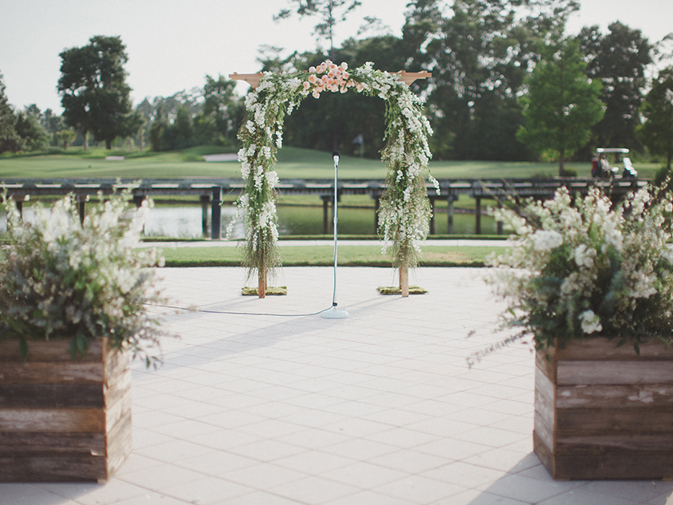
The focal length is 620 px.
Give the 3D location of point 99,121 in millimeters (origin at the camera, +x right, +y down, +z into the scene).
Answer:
(-21959, -12108, 57729)

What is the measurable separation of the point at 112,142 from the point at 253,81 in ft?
192

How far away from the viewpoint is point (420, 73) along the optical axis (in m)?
8.28

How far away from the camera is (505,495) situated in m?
3.01

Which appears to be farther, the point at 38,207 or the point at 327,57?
the point at 327,57

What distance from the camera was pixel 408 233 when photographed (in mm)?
8241

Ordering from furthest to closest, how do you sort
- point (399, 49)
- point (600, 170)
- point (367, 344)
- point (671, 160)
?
1. point (399, 49)
2. point (671, 160)
3. point (600, 170)
4. point (367, 344)

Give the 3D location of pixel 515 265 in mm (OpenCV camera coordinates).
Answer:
(890, 63, 3079)

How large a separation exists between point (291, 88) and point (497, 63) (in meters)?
52.4

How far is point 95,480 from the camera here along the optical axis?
3.12 m

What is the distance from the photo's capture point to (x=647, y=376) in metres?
3.06

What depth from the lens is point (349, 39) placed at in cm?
5580

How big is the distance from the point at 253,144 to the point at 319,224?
19.4m

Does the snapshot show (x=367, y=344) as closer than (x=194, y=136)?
Yes

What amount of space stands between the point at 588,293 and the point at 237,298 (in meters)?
5.97

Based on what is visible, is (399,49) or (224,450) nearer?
(224,450)

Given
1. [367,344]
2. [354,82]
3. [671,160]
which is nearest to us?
[367,344]

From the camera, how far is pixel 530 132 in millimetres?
40527

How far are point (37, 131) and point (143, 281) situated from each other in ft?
211

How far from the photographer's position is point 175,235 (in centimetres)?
1985

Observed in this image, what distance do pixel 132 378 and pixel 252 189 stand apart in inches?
146

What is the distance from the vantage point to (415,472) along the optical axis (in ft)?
10.7

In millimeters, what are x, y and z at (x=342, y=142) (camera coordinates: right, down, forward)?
(568, -10416, 58778)
